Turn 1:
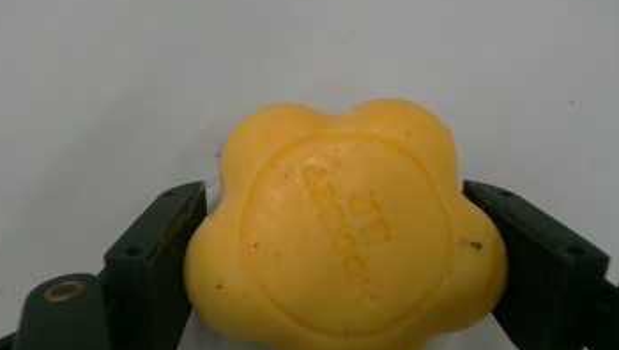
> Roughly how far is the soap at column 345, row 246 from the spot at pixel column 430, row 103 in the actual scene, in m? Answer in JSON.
{"answer_m": 0.070}
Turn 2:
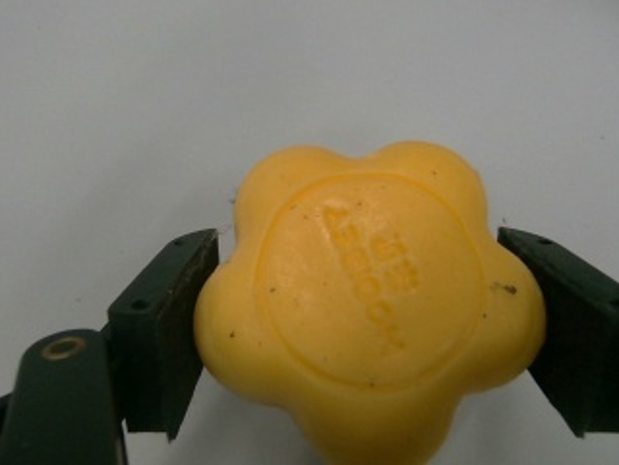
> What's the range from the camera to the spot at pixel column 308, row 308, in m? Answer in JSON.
{"answer_m": 0.065}
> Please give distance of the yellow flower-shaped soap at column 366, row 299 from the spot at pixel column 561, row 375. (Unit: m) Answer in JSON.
{"answer_m": 0.041}
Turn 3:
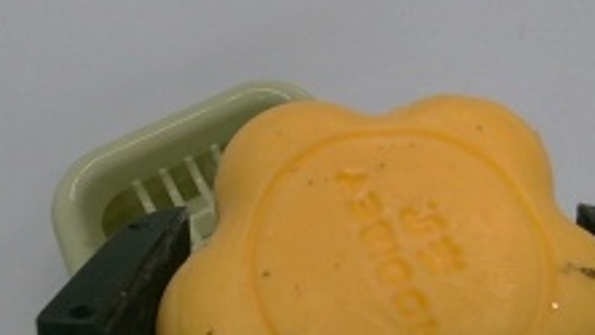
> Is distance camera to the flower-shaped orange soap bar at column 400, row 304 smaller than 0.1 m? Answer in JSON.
{"answer": true}
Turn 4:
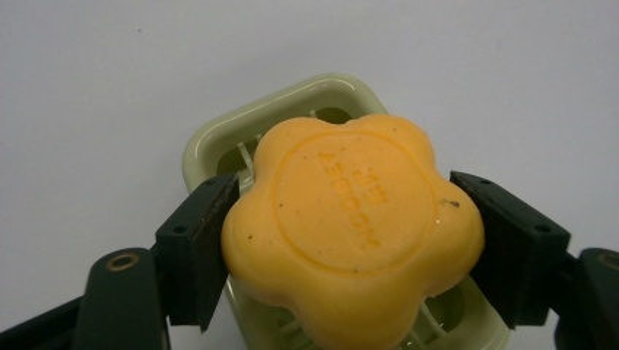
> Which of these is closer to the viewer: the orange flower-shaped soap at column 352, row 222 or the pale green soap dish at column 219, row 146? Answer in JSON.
{"answer": "orange flower-shaped soap"}
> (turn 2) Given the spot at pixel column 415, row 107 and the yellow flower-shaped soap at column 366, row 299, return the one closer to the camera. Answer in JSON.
{"answer": "yellow flower-shaped soap at column 366, row 299"}
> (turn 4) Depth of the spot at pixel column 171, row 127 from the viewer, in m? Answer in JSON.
{"answer_m": 0.167}
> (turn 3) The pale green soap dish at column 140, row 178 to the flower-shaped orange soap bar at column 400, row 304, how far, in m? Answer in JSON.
{"answer_m": 0.130}
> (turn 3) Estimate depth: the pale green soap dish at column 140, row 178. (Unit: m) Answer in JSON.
{"answer_m": 0.180}
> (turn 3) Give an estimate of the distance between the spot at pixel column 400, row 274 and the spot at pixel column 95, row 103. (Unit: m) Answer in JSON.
{"answer_m": 0.183}
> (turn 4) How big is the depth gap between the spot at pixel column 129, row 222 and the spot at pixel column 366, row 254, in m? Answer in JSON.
{"answer_m": 0.085}
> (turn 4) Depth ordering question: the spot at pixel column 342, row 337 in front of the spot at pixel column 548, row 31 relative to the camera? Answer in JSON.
{"answer": true}
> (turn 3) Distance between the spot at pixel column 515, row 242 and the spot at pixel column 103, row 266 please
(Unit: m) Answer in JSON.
{"answer_m": 0.053}
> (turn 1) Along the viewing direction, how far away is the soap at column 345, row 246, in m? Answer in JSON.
{"answer_m": 0.064}
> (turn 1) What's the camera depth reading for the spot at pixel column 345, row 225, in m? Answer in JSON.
{"answer_m": 0.065}
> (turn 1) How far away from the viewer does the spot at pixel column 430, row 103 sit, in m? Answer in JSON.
{"answer_m": 0.118}
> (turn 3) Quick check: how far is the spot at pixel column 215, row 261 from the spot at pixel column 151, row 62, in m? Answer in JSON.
{"answer_m": 0.174}
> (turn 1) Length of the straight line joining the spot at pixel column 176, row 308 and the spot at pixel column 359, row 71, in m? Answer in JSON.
{"answer_m": 0.085}
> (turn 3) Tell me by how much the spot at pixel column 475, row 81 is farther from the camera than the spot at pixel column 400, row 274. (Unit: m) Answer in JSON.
{"answer_m": 0.153}
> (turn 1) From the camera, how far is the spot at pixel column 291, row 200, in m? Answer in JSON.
{"answer_m": 0.066}
